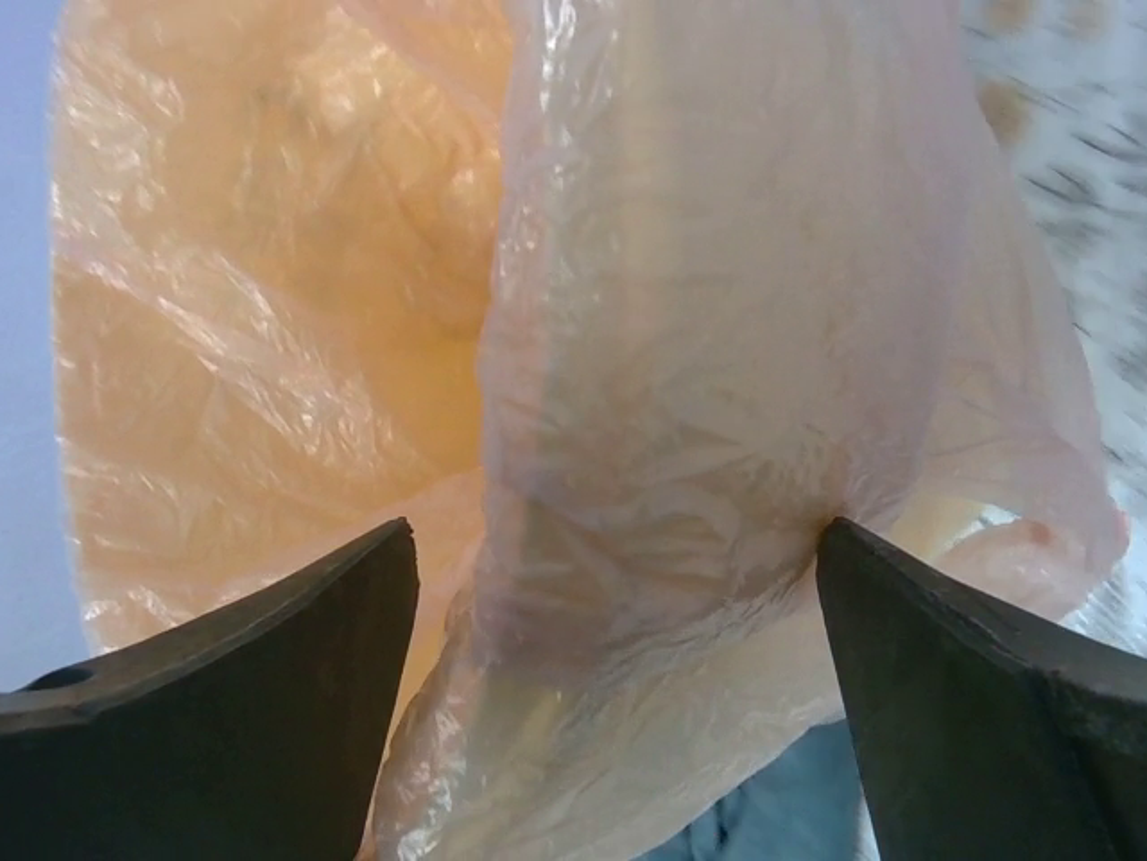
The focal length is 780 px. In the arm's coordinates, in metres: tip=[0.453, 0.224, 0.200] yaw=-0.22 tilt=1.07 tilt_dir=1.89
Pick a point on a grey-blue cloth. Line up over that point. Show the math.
Grey-blue cloth: at (789, 817)
Where the gripper would land: (616, 534)
Error right in the image ~ -0.068 m, ignoring height (the point only appears right of the landing spot because of the viewpoint)
Error up in the image ~ -0.144 m
Image right, in the arm's axes = (cos(yaw), sin(yaw)) = (cos(-0.22), sin(-0.22)) = (0.976, -0.218)
Image up, in the arm's axes = (-sin(yaw), cos(yaw)) = (0.218, 0.976)
Move = error right * image right + error up * image up = -0.068 * (0.976, -0.218) + (-0.144) * (0.218, 0.976) = (-0.098, -0.126) m
Goal = tip + move = (0.453, 0.224) + (-0.098, -0.126) = (0.355, 0.098) m
Distance to move = sqrt((-0.098)**2 + (-0.126)**2) = 0.160 m
Lined up before moving (within 0.02 m)? 0.160 >= 0.02, so no
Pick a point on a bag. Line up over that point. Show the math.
Bag: at (726, 273)
Where the gripper would land: (616, 534)
Error right in the image ~ 0.025 m
Error up in the image ~ 0.047 m
Image right, in the arm's axes = (cos(yaw), sin(yaw)) = (cos(-0.22), sin(-0.22)) = (0.976, -0.218)
Image up, in the arm's axes = (-sin(yaw), cos(yaw)) = (0.218, 0.976)
Move = error right * image right + error up * image up = 0.025 * (0.976, -0.218) + 0.047 * (0.218, 0.976) = (0.035, 0.040) m
Goal = tip + move = (0.453, 0.224) + (0.035, 0.040) = (0.488, 0.264) m
Distance to move = sqrt(0.035**2 + 0.040**2) = 0.053 m
Lined up before moving (within 0.02 m)? 0.053 >= 0.02, so no
